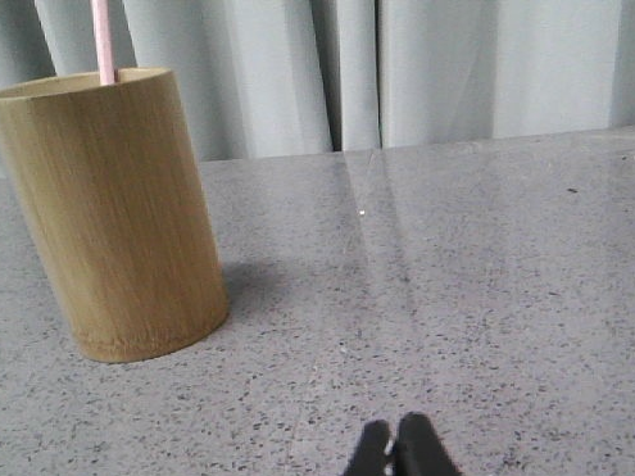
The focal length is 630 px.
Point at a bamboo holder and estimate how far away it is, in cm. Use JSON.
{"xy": [108, 212], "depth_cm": 27.7}
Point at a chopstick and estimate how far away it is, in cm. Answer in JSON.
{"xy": [103, 37], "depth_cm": 30.6}
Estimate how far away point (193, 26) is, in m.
0.648
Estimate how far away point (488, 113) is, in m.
0.676
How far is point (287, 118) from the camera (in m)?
0.656
